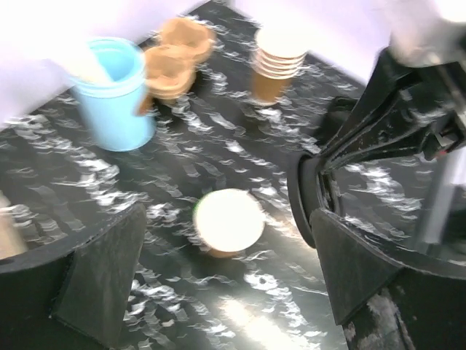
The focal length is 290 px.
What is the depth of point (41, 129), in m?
0.514
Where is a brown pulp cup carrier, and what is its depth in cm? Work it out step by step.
Pixel: (188, 34)
Opposite edges: (164, 24), (211, 50)
Size in the image = √((211 − 164)² + (50 − 24)²) = 54 px
True size ≈ 11.5 cm
Depth = focal length × true size / size in the image = 290 × 11.5 / 54 = 61.8 cm
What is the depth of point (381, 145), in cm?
19.4
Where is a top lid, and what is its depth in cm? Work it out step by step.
Pixel: (285, 41)
Opposite edges: (256, 41), (306, 41)
Size in the image = 306 − 256 = 50 px
True size ≈ 9.4 cm
Depth = focal length × true size / size in the image = 290 × 9.4 / 50 = 54.5 cm
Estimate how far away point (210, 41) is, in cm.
60.2
